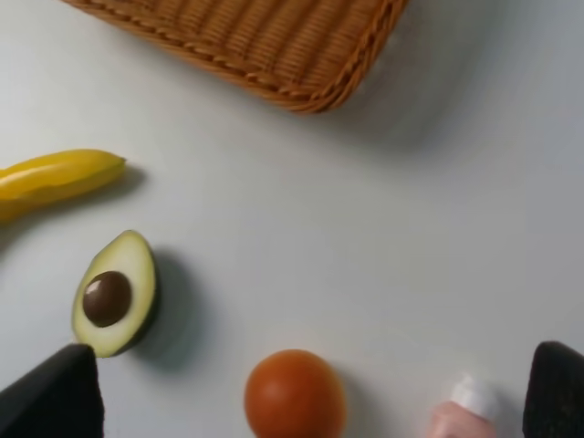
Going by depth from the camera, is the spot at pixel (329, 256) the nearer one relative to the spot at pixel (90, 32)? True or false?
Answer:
True.
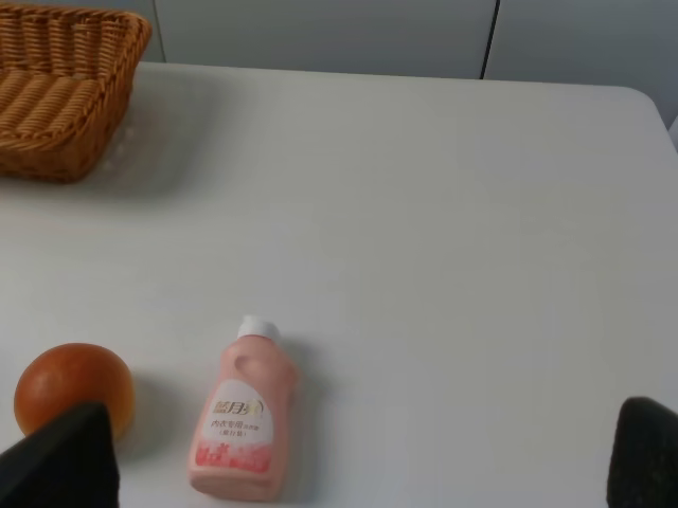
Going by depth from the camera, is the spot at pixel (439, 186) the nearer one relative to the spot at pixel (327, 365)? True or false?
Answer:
False.
